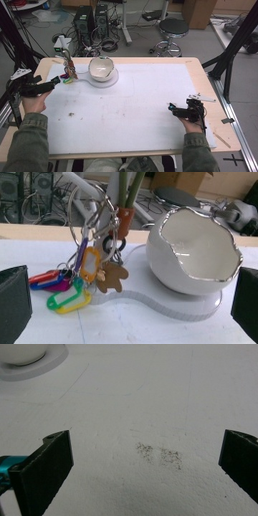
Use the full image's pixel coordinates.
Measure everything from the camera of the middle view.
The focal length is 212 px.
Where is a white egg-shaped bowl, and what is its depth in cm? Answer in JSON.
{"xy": [195, 250], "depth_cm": 36.5}
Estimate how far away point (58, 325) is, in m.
0.253
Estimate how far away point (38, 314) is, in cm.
25.8
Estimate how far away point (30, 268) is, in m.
0.312
